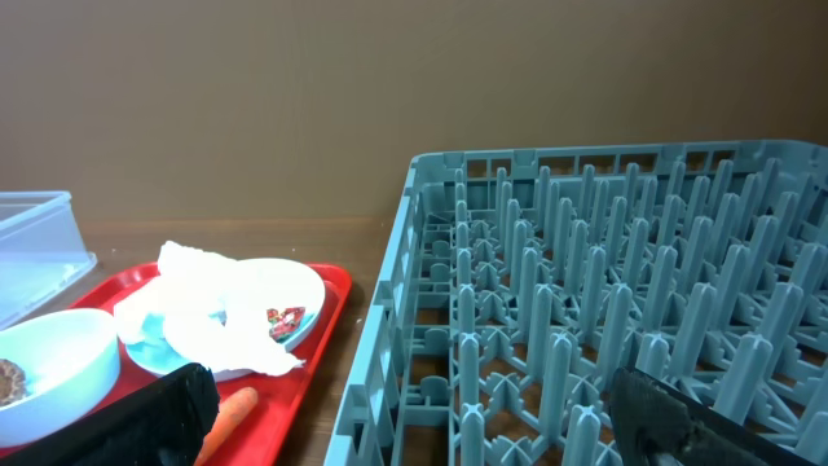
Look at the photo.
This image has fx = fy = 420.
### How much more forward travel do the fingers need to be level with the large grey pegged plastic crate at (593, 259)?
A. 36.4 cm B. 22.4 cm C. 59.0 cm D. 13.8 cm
B

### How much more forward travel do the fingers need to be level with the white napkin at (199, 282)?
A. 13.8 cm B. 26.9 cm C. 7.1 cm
B

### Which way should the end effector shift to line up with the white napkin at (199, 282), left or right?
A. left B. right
A

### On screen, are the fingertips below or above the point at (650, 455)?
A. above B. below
A

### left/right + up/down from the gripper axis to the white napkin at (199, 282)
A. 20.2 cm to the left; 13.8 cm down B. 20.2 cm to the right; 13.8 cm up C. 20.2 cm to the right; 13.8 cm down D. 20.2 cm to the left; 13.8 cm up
A

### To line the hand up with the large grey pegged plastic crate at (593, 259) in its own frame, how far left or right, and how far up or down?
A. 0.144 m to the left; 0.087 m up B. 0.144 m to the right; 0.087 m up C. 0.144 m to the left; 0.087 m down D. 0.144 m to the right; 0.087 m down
D

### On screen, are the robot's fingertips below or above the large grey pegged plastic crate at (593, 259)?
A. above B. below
B

